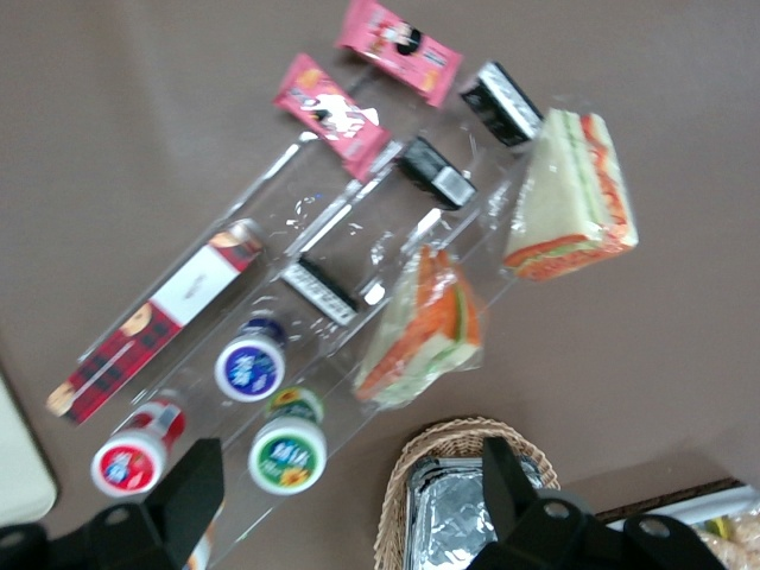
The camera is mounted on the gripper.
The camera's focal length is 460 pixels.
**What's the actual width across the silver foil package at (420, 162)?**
0.032 metres

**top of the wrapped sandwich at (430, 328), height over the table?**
0.258 metres

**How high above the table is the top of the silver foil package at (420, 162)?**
0.143 metres

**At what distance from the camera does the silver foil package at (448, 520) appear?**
0.531 metres

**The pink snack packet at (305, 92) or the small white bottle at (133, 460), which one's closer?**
the small white bottle

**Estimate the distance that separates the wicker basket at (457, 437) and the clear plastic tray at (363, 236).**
0.268 metres

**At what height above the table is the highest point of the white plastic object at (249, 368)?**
0.171 metres

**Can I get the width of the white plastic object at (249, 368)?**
0.056 metres

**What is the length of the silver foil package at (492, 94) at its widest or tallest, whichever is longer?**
0.074 metres

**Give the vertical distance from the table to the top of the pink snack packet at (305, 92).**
0.065 metres

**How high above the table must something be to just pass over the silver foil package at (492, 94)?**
0.143 metres

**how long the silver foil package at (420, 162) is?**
0.072 metres

